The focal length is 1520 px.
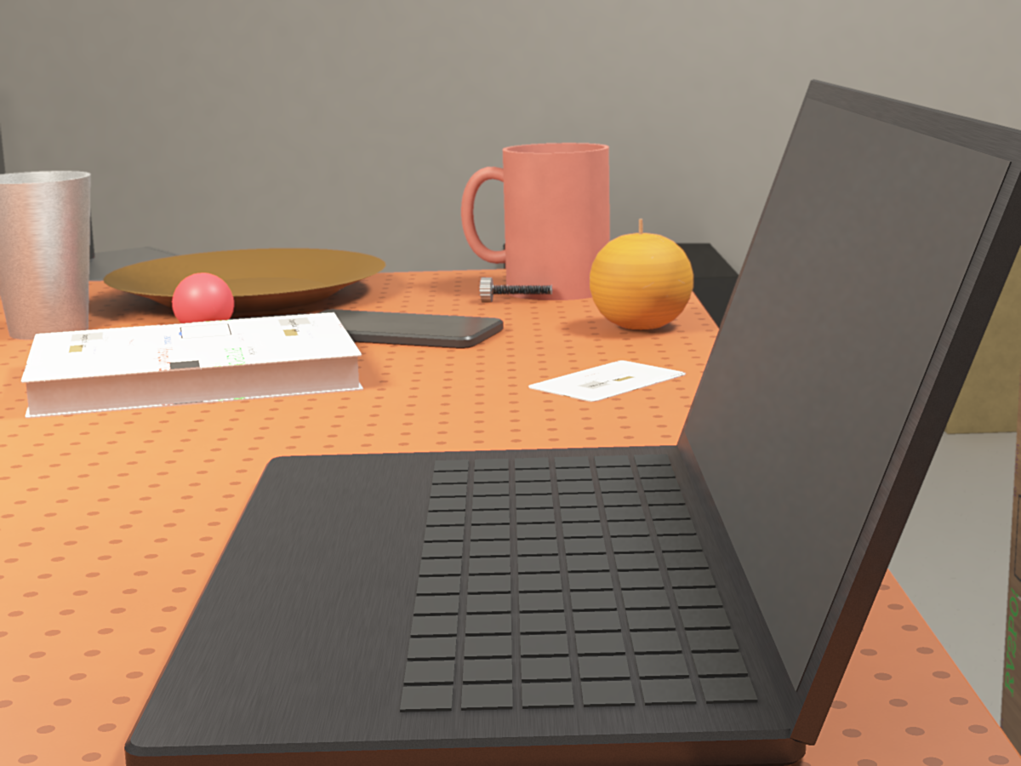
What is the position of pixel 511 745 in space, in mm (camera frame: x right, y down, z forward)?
(0, 108, 451)

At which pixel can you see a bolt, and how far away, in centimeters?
(509,289), 116.4 centimeters

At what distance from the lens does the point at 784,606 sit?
494 millimetres

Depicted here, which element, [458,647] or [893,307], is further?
[458,647]

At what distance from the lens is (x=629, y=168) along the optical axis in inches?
159.41

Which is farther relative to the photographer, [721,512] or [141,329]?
[141,329]

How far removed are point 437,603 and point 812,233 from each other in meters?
0.21

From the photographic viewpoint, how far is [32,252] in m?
1.06

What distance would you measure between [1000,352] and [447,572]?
11.736 ft

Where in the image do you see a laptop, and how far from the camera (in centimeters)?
(630,546), 60.4 centimeters

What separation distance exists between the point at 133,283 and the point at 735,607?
78.7 cm

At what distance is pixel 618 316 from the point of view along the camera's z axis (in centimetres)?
103.9

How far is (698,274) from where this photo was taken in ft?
11.84

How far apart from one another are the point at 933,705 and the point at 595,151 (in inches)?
28.52

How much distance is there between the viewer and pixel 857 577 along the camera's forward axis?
0.44 meters

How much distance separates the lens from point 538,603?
549 mm

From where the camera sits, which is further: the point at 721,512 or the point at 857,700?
the point at 721,512

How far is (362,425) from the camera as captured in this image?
83.9cm

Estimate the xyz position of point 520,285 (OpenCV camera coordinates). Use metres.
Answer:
(0.008, -0.076, 1.181)
